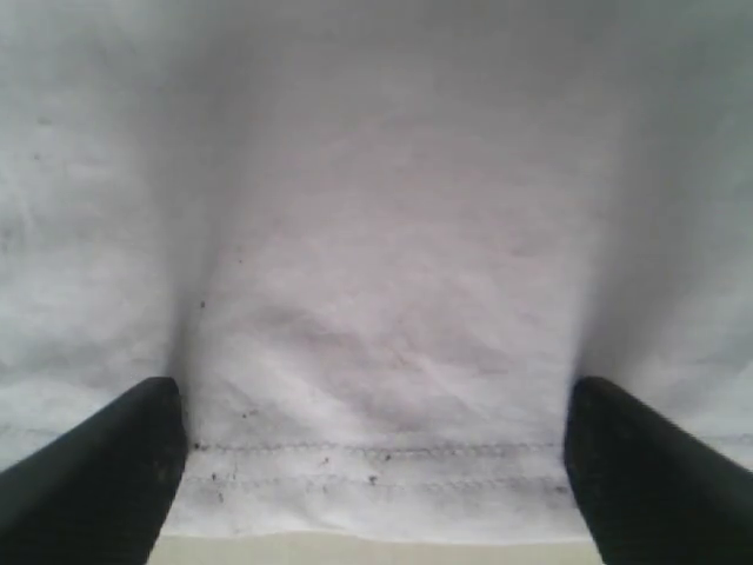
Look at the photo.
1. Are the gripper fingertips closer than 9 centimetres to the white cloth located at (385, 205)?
yep
